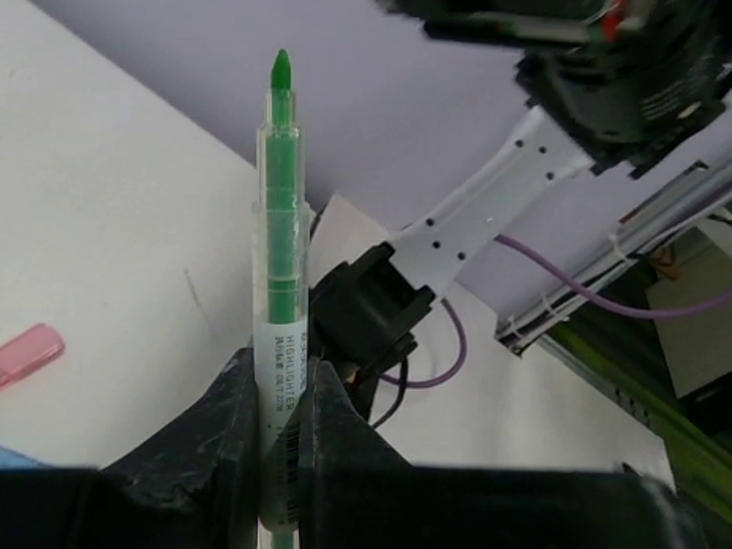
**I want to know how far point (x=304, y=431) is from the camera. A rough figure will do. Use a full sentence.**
Along the camera's viewing axis, point (x=304, y=431) is 4 in out.

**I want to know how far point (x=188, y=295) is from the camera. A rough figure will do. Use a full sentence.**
Along the camera's viewing axis, point (x=188, y=295) is 21 in out.

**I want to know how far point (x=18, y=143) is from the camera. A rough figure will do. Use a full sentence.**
Along the camera's viewing axis, point (x=18, y=143) is 21 in out.

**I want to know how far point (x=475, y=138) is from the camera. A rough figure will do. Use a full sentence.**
Along the camera's viewing axis, point (x=475, y=138) is 28 in out.

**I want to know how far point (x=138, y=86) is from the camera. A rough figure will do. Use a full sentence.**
Along the camera's viewing axis, point (x=138, y=86) is 27 in out.

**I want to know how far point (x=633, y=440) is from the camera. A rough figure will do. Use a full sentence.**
Along the camera's viewing axis, point (x=633, y=440) is 35 in out.

